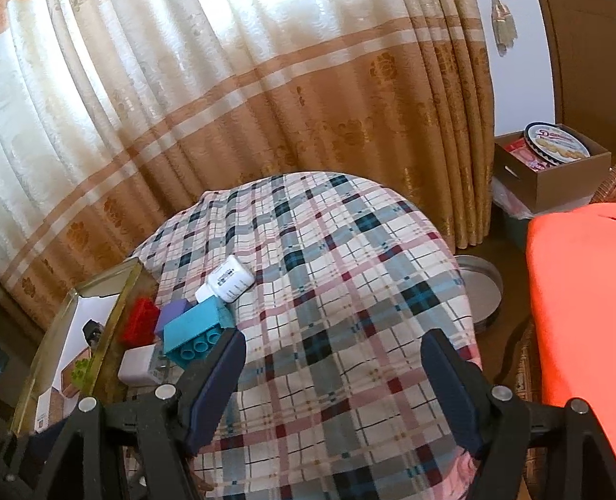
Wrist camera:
distance camera the spot at pixel x=308, y=5
Measure in cm. Leave out the unit.
49.5
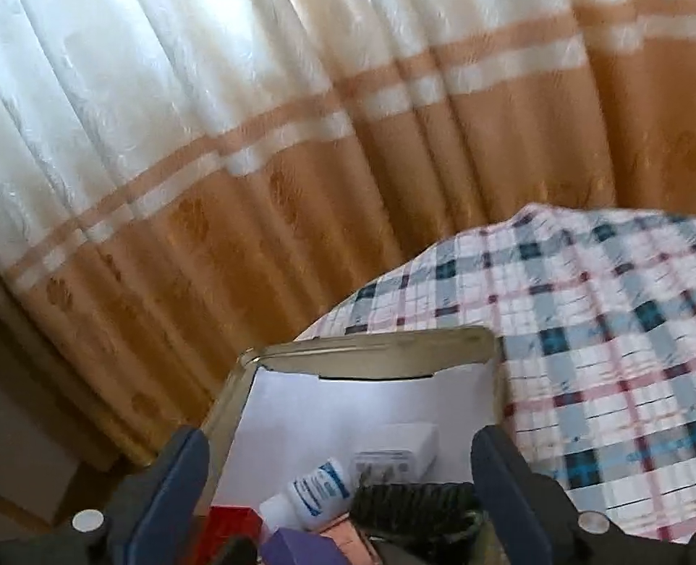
distance camera the spot at pixel x=542, y=210
Measure in cm. Leave out the unit.
41.3
